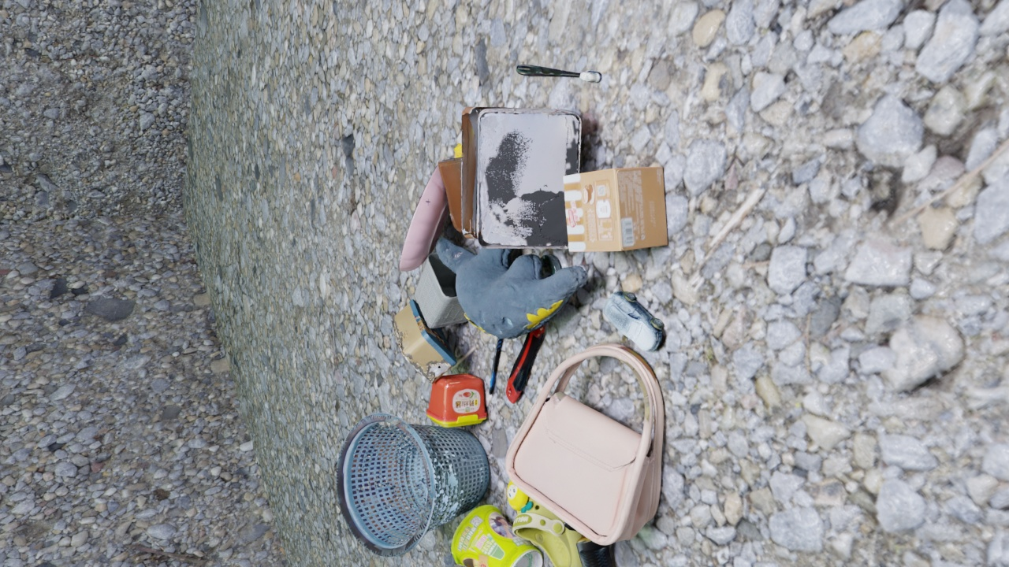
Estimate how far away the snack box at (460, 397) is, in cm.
124.4
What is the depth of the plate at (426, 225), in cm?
119.6
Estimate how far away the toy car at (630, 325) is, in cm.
88.8
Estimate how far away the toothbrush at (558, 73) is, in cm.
96.6
